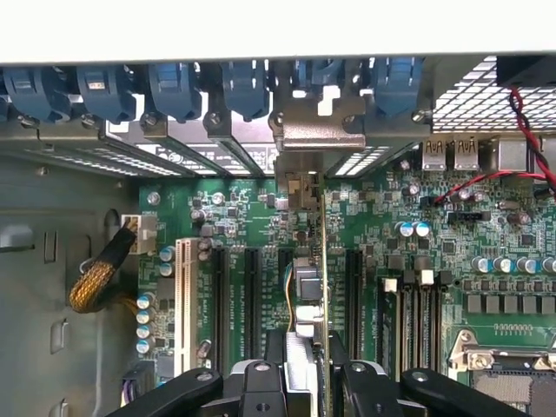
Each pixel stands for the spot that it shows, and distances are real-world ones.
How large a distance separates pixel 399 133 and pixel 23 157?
0.138 meters

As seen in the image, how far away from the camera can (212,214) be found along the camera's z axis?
21.5 cm

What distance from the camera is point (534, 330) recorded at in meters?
0.201

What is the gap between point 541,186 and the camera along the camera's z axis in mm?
198

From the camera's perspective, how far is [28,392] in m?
0.140

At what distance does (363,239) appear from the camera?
20.9cm

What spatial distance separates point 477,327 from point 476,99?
0.142m

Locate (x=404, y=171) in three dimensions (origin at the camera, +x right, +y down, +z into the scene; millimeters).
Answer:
(77, -25, 206)

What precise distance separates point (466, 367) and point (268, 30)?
21.9 cm

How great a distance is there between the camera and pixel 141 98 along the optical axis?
105 millimetres

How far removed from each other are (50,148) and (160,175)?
0.286 feet

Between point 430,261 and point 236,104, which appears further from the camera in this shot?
point 430,261

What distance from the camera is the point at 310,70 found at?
9.8cm

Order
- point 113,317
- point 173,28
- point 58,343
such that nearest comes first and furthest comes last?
point 173,28, point 58,343, point 113,317

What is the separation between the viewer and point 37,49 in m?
0.065

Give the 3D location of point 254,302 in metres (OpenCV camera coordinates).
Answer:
(-0.014, 0.055, 0.210)

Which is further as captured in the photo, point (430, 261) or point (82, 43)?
point (430, 261)
